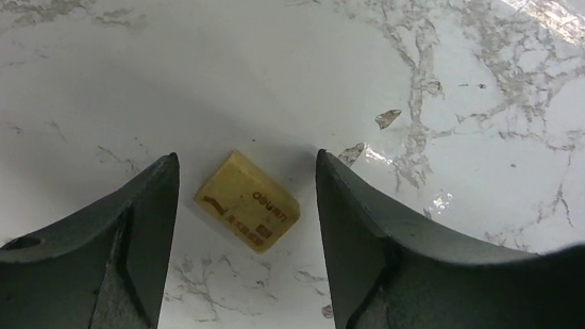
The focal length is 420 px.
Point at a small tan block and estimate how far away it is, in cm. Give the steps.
Location: (238, 195)
Edges: (213, 173), (284, 233)
Size in pixels = sqrt((284 - 213)**2 + (233 - 173)**2) = 93 px
Real size ~ 3.2 cm
Distance = focal length * real size / size in pixels = 420 * 3.2 / 93 = 14.5 cm
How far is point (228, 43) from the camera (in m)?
0.15
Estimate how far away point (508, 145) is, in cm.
14.5
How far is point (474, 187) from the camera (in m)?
0.15
